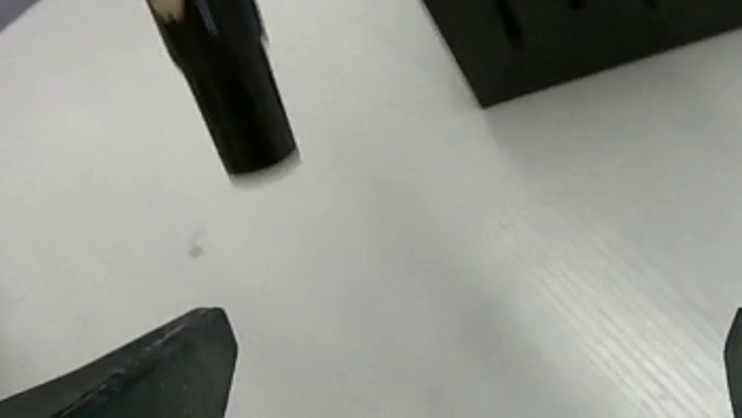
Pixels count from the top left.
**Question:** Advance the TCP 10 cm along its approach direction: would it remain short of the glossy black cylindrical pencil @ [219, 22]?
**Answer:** no

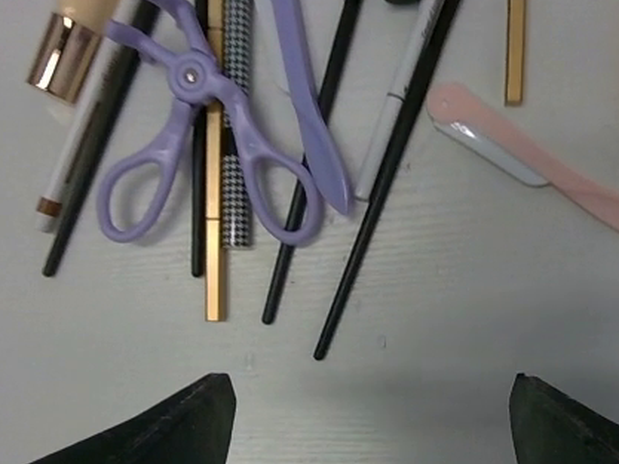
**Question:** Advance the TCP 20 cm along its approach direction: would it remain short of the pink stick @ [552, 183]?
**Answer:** no

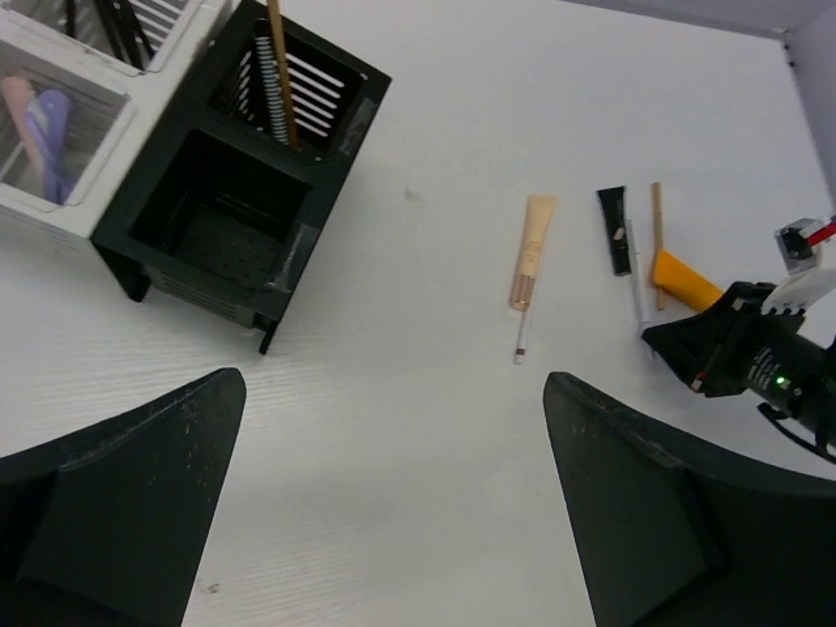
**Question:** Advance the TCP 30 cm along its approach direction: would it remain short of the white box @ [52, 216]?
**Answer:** no

